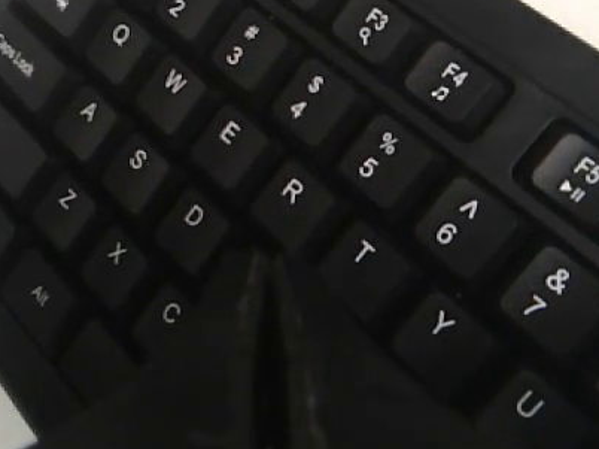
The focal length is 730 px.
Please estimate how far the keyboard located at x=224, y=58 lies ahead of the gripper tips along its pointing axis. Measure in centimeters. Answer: The keyboard is 5.7 centimeters ahead.
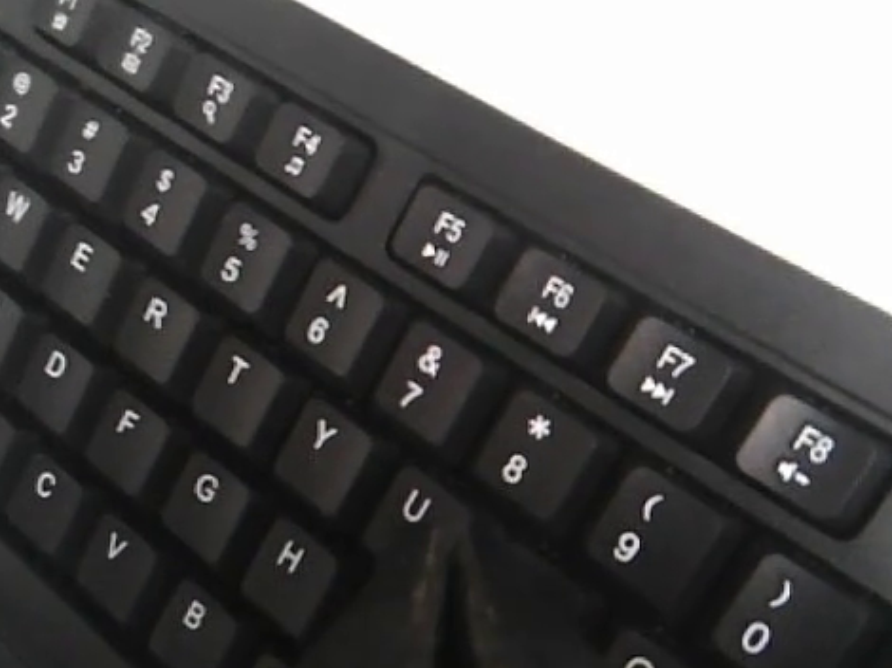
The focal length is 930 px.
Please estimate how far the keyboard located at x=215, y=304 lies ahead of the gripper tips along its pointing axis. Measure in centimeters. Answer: The keyboard is 5.1 centimeters ahead.
